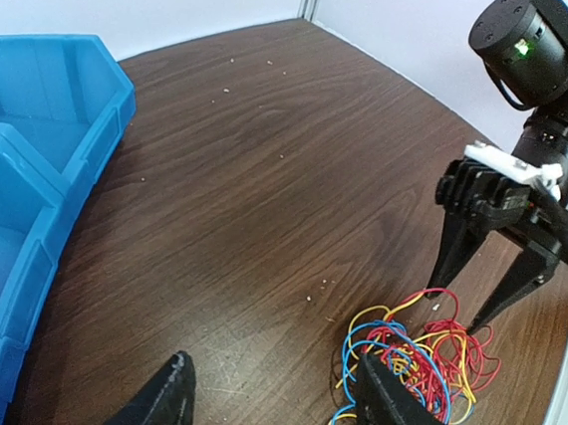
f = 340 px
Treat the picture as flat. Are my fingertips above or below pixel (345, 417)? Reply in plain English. In the picture, the fingertips are above pixel (345, 417).
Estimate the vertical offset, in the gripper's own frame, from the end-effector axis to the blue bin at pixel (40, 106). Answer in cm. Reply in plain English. The up/down move of the end effector in its own frame that lines it up with the blue bin at pixel (40, 106) is 5.1 centimeters up.
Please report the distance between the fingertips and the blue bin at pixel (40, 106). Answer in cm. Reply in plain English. The Euclidean distance from the gripper fingertips to the blue bin at pixel (40, 106) is 39.2 centimeters.
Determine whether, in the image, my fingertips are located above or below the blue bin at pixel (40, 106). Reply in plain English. In the image, the fingertips are below the blue bin at pixel (40, 106).
